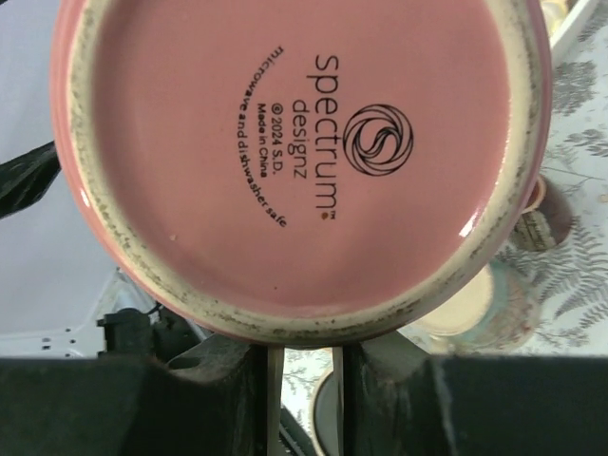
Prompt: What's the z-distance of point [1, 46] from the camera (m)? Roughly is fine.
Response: 0.61 m.

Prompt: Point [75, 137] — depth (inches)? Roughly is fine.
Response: 3 in.

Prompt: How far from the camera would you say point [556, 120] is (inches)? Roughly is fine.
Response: 17 in.

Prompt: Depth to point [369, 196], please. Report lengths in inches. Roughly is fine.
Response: 3 in.

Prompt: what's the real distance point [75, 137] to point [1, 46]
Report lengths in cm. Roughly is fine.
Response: 71 cm.

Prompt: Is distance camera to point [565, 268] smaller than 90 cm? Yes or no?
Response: Yes.

